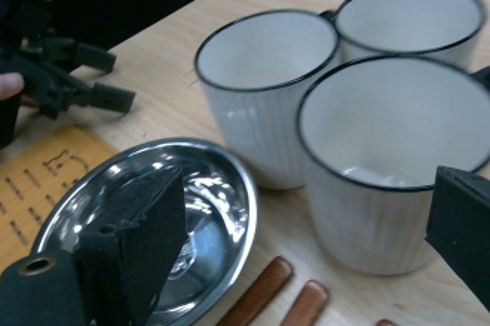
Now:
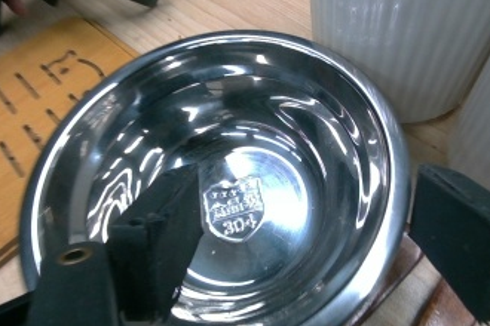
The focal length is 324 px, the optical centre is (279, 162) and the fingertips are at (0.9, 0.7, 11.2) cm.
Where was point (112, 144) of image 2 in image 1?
[86, 221]
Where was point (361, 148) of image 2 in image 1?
[240, 205]
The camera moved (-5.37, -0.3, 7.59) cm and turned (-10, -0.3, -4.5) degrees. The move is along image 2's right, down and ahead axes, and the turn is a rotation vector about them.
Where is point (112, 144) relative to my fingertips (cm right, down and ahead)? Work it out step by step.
Same point in image 1: (86, 221)
Lens distortion: small
With the camera's turn undone = (86, 221) rotated by (10, 0.3, 4.5) degrees = (89, 149)
Disparity in x = 89 − 112 = -23 px
Pixels from centre = 89 − 279 = -190 px
Depth = (focal length × move right − pixels from centre × move ahead) ÷ disparity = (324 × (-5.37) − (-190) × 7.59) ÷ (-23) = (-1739.88 − (-1442.1)) ÷ (-23) = -297.78 ÷ (-23) = 12.9 cm
Right of the camera = (x − centre x) × depth ÷ focal length = (112 − 279) × 12.9 ÷ 324 = -6.6 cm
Down from the camera = (y − centre y) × depth ÷ focal length = (144 − 162) × 12.9 ÷ 324 = -0.7 cm
Offset = (right, down, depth) − fingertips = (-6.6, -0.7, 12.9) − (0.9, 0.7, 11.2) = (-7.5, -1.4, 1.7) cm
If I closed now, would that point be between the fingertips? no
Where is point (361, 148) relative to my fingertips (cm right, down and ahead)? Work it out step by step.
Same point in image 1: (240, 205)
Lens distortion: small
With the camera's turn undone = (240, 205) rotated by (10, 0.3, 4.5) degrees = (241, 145)
Disparity in x = 241 − 361 = -120 px
Pixels from centre = 241 − 279 = -38 px
Depth = (focal length × move right − pixels from centre × move ahead) ÷ disparity = (324 × (-5.37) − (-38) × 7.59) ÷ (-120) = (-1739.88 − (-288.42)) ÷ (-120) = -1451.46 ÷ (-120) = 12.1 cm
Right of the camera = (x − centre x) × depth ÷ focal length = (361 − 279) × 12.1 ÷ 324 = 3.1 cm
Down from the camera = (y − centre y) × depth ÷ focal length = (148 − 162) × 12.1 ÷ 324 = -0.5 cm
Offset = (right, down, depth) − fingertips = (3.1, -0.5, 12.1) − (0.9, 0.7, 11.2) = (2.2, -1.2, 0.9) cm
If I closed now, would that point be between the fingertips? maybe
